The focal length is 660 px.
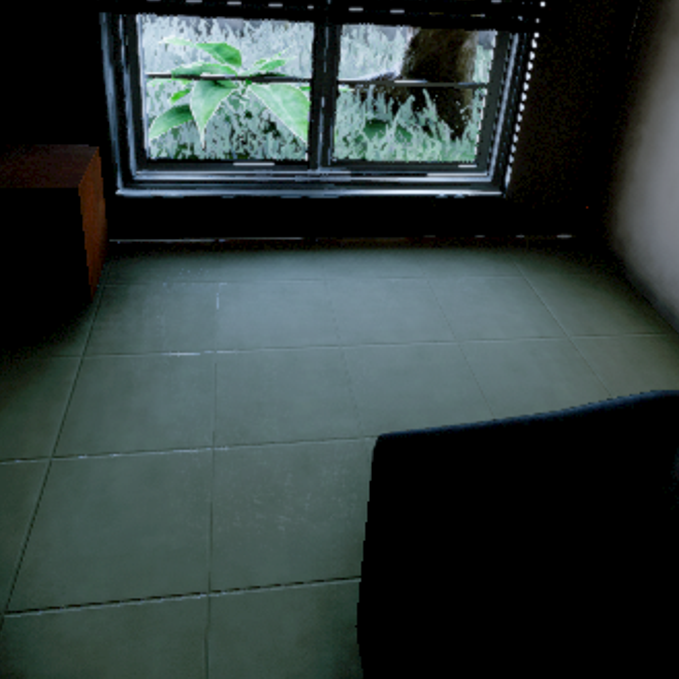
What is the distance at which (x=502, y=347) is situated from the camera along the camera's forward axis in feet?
9.21

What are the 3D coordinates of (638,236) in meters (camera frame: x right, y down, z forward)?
(1.47, -0.51, 3.19)

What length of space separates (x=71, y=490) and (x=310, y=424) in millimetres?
771

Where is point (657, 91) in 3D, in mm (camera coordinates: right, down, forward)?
(1491, -1157, 2911)

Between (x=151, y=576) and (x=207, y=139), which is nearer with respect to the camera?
(x=151, y=576)

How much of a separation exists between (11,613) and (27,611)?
4 cm

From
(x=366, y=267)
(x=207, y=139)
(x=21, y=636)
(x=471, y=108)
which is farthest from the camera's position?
(x=471, y=108)

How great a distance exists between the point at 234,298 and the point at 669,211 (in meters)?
2.01

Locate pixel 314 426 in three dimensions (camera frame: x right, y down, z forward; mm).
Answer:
(-84, 281, 2380)

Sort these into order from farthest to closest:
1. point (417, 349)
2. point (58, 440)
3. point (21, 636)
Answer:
point (417, 349) → point (58, 440) → point (21, 636)

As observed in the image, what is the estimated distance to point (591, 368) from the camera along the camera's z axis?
8.98ft

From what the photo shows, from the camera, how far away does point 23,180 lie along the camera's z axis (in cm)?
242

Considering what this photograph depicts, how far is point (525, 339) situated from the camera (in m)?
2.86

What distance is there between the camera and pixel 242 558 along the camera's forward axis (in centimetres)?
197

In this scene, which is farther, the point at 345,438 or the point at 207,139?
the point at 207,139

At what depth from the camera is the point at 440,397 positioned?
8.34 feet

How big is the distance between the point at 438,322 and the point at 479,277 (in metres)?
0.48

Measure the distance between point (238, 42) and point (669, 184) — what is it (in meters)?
6.62

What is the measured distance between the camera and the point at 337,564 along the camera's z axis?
77.8 inches

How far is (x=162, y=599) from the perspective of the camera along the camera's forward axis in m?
1.87

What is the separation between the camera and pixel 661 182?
2968mm

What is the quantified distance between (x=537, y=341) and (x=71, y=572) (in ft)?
6.30

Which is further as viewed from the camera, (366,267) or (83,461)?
(366,267)
